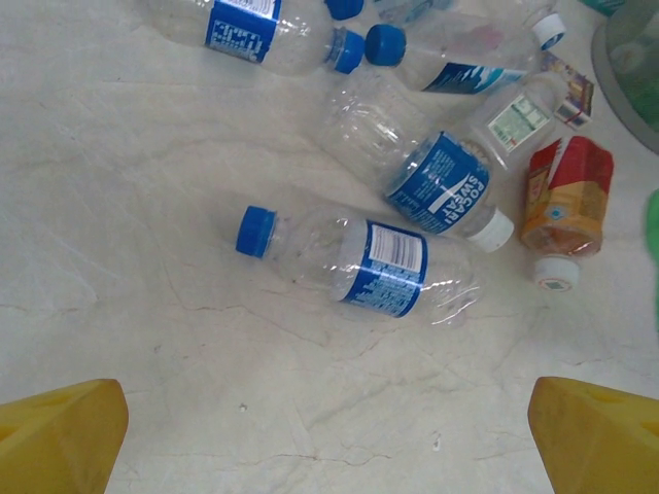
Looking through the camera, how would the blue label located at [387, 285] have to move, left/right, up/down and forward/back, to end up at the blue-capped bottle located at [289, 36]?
0.061 m to the left, 0.168 m up and 0.038 m forward
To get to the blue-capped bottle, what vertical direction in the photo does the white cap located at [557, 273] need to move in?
up
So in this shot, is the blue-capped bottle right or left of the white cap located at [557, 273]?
left
